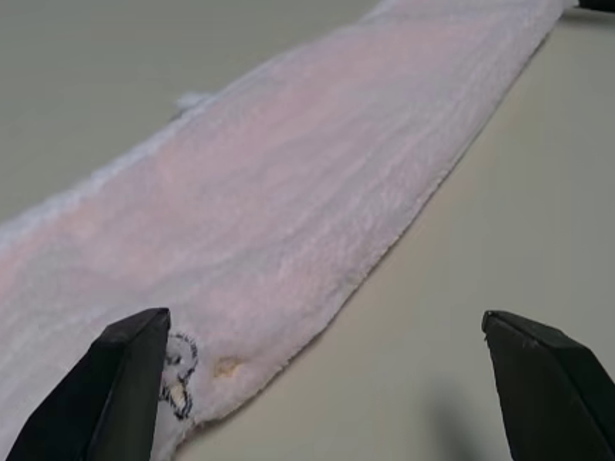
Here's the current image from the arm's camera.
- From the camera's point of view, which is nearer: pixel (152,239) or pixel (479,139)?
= pixel (152,239)
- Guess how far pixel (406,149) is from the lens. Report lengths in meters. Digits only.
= 0.232
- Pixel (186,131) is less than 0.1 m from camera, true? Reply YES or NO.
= NO
